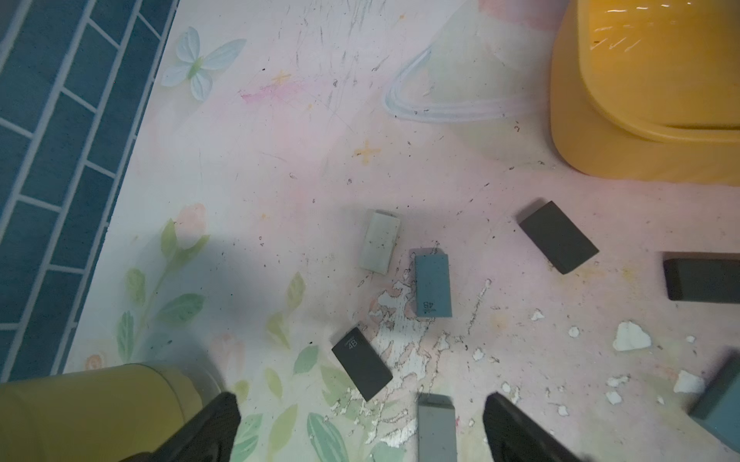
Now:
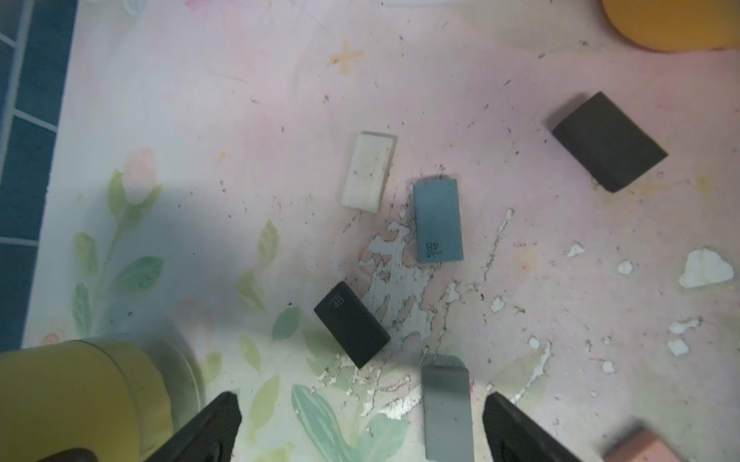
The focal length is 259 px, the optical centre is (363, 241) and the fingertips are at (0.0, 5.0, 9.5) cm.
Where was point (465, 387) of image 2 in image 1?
[452, 421]
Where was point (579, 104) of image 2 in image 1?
[538, 207]
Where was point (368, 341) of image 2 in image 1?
[375, 378]
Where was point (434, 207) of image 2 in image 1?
[430, 274]
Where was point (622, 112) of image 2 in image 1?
[567, 217]
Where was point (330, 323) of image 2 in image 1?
[344, 361]
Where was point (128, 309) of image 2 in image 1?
[168, 338]
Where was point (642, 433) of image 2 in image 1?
out of view
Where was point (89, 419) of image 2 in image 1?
[141, 429]
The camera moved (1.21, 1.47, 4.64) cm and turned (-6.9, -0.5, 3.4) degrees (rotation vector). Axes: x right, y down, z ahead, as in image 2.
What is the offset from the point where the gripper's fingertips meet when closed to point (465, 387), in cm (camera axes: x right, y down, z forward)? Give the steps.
Match in image 1: (452, 421)
Lens distortion: small, but non-square pixels can throw off triangulation
Estimated depth ≈ 13.8 cm
Right of the camera ≈ 5.4 cm
Down from the camera ≈ 7.2 cm
From the fingertips = (right, down, depth) - fingertips = (5.4, 7.2, 13.8) - (0.0, 5.0, 9.5) = (5.4, 2.2, 4.3) cm
Would closing now pinch that exact spot? no
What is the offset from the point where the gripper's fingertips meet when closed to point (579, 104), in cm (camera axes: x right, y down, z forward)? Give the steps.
Match in image 1: (538, 207)
Lens distortion: small, but non-square pixels can throw off triangulation
Estimated depth ≈ 14.4 cm
Right of the camera ≈ 12.0 cm
Down from the camera ≈ -7.2 cm
From the fingertips = (right, down, depth) - fingertips = (12.0, -7.2, 14.4) - (0.0, 5.0, 9.5) = (12.0, -12.2, 4.9) cm
Would closing now pinch that exact spot? no
